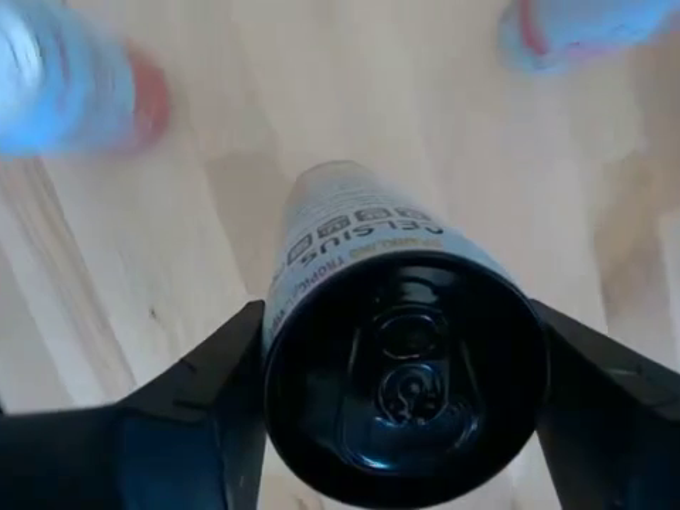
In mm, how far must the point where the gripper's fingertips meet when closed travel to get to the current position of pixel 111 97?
178

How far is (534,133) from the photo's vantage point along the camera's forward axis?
0.30 m

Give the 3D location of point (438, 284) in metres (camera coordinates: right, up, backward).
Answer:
(0.018, -0.005, -0.083)

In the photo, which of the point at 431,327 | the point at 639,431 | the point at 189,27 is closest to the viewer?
the point at 639,431

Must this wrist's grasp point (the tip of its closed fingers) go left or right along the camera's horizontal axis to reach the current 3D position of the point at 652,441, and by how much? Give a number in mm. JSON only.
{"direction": "right", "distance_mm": 30}

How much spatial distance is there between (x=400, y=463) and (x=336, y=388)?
21 millimetres

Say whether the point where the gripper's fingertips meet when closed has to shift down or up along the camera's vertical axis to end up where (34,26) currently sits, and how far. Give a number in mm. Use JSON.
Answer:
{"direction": "up", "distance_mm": 103}

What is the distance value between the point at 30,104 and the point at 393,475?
0.18 metres

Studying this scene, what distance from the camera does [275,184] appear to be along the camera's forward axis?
30.1 centimetres

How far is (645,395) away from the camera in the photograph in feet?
0.21

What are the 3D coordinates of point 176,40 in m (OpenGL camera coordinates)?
(-0.100, 0.131, -0.283)

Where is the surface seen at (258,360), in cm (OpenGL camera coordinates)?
(-1.5, -2.0, -8.8)

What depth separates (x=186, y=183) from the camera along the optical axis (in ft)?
0.98

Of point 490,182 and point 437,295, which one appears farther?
point 490,182

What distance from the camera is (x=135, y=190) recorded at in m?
0.30

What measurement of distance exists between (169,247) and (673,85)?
0.35m

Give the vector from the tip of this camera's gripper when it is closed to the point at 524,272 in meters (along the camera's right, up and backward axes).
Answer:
(0.114, 0.006, -0.207)

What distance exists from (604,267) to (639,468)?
0.951ft

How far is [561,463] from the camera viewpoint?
0.277 ft

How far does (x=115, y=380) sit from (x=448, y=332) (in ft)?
1.00

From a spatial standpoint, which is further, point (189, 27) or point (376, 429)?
point (189, 27)

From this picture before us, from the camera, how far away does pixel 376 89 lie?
29.1cm

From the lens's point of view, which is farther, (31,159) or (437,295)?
(31,159)

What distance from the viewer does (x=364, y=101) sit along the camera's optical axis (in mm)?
292

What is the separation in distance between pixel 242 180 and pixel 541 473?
0.31 m

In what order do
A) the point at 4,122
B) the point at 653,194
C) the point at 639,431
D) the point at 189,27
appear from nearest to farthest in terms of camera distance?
the point at 639,431, the point at 4,122, the point at 189,27, the point at 653,194

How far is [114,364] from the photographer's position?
0.32m
